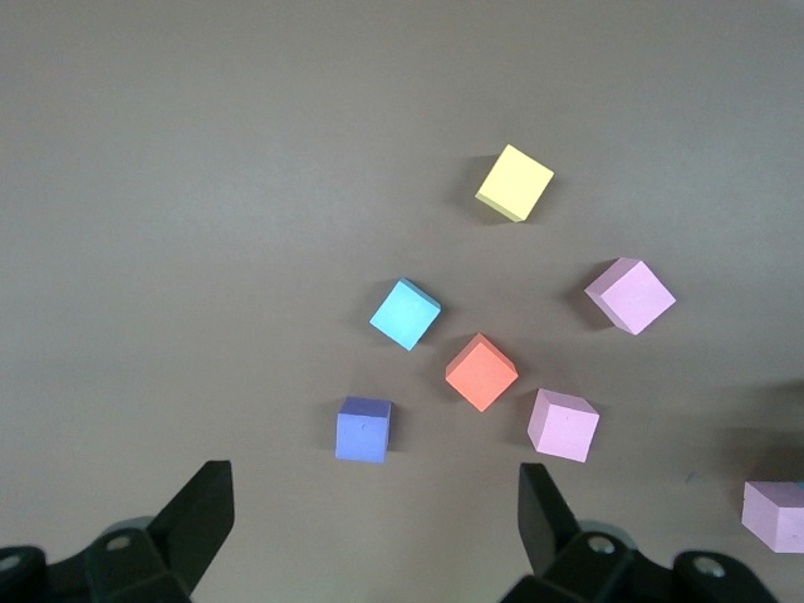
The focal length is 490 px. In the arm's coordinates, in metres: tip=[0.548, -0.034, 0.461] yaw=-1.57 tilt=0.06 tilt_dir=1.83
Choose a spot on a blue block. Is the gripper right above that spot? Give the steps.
Blue block: pixel (408, 310)
Spot straight below the gripper: (418, 323)
Gap right in the picture ≈ -0.010 m
Gap up in the picture ≈ 0.016 m
Picture right, in the arm's axes = (cos(yaw), sin(yaw)) = (cos(-1.57), sin(-1.57)) = (0.001, -1.000)
Picture up, in the arm's axes = (-sin(yaw), cos(yaw)) = (1.000, 0.001)
Move = gap right × picture right + gap up × picture up = -0.010 × (0.001, -1.000) + 0.016 × (1.000, 0.001) = (0.016, 0.010) m
New position = tip + move = (0.548, -0.034) + (0.016, 0.010) = (0.564, -0.024) m
Length of the move = √(0.016² + 0.010²) = 0.019 m
Lined up (within 0.02 m)? 0.019 < 0.02, so yes
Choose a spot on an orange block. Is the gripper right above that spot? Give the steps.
Orange block: pixel (481, 373)
Spot straight below the gripper: (418, 323)
Gap right in the picture ≈ 0.074 m
Gap up in the picture ≈ -0.060 m
Picture right, in the arm's axes = (cos(yaw), sin(yaw)) = (cos(-1.57), sin(-1.57)) = (0.001, -1.000)
Picture up, in the arm's axes = (-sin(yaw), cos(yaw)) = (1.000, 0.001)
Move = gap right × picture right + gap up × picture up = 0.074 × (0.001, -1.000) + (-0.060) × (1.000, 0.001) = (-0.060, -0.074) m
New position = tip + move = (0.548, -0.034) + (-0.060, -0.074) = (0.488, -0.108) m
Length of the move = √((-0.060)² + (-0.074)²) = 0.095 m
Lined up (within 0.02 m)? 0.095 ≥ 0.02, so no
